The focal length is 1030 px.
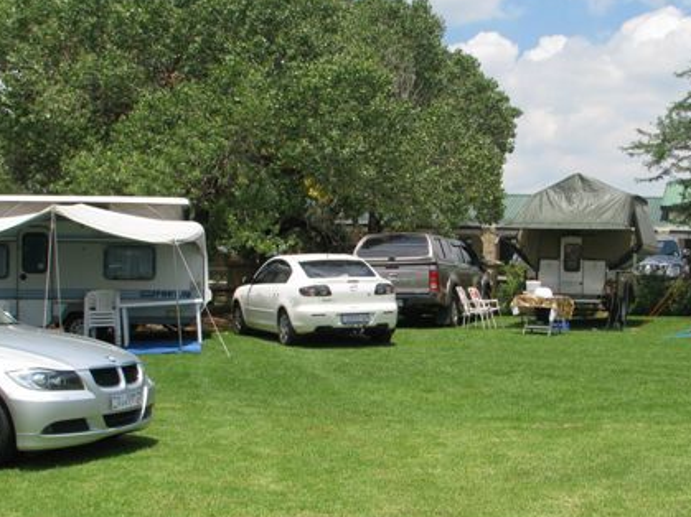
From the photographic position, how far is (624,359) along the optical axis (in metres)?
14.1

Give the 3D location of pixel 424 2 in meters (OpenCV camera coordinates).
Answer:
(2.85, -9.18, 37.17)

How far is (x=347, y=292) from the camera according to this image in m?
15.9

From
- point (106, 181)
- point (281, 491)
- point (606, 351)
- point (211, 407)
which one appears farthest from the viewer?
point (106, 181)

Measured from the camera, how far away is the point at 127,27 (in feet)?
70.9

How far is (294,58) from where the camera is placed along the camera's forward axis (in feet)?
72.5

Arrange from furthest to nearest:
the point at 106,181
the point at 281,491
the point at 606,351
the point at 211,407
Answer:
the point at 106,181 > the point at 606,351 > the point at 211,407 > the point at 281,491

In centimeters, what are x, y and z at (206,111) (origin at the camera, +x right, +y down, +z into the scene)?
(-267, -285, 2012)

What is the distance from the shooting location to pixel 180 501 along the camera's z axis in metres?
6.48

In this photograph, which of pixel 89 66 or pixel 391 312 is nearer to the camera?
pixel 391 312

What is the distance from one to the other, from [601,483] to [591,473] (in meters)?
0.31

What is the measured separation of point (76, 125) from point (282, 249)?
476cm

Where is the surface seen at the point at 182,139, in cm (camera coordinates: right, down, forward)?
(-305, -223, 1952)

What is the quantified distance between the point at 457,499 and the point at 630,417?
3.68 metres

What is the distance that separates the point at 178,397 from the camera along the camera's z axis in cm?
1106

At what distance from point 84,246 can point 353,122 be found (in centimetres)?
615

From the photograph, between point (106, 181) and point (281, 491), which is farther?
point (106, 181)

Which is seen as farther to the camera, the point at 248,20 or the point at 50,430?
the point at 248,20

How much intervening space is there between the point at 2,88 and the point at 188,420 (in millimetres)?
14244

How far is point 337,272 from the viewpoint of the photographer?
1637 cm

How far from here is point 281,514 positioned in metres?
6.15

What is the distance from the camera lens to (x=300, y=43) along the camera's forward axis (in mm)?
22343

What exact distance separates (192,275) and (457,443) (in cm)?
933
